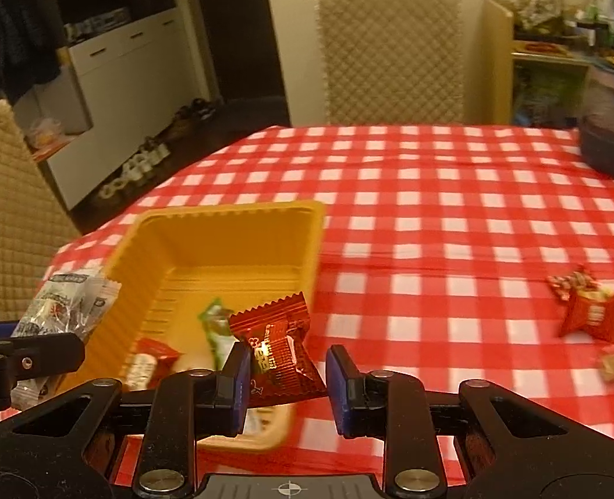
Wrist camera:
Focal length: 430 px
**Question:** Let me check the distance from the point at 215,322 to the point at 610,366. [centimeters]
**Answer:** about 36.2 cm

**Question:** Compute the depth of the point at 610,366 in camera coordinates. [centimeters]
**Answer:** about 29.3 cm

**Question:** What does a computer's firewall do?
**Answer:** Filters network traffic to block unwanted connections

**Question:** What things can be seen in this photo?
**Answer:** Gripper, wrapped snacks, yellow bin, table, checkered tablecloth, chairs, shoes, cabinet

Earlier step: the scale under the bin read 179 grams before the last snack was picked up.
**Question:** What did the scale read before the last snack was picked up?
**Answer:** The scale read 179 grams.

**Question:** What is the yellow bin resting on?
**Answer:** The yellow bin is on the table with the checkered cloth.

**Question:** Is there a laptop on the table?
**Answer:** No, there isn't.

